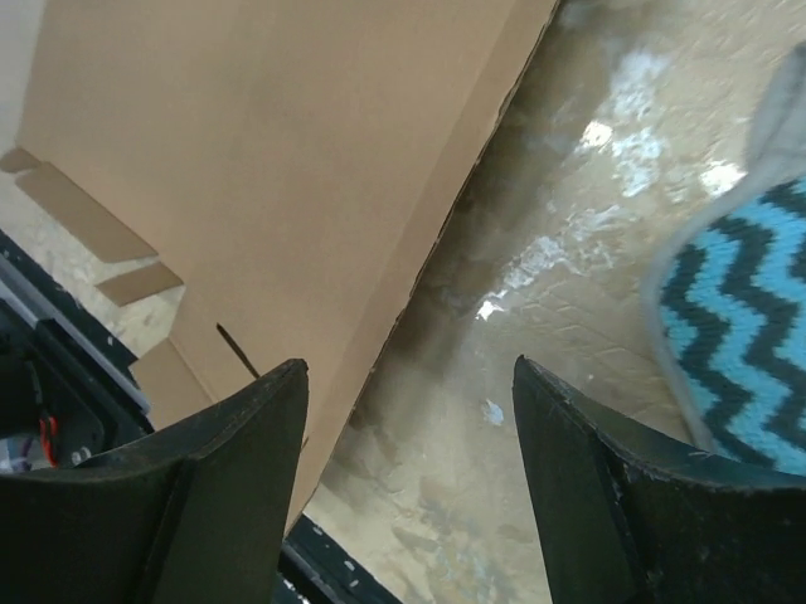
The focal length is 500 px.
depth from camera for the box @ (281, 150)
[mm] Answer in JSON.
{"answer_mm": 243}
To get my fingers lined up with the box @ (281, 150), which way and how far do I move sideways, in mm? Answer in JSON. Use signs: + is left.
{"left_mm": 63}
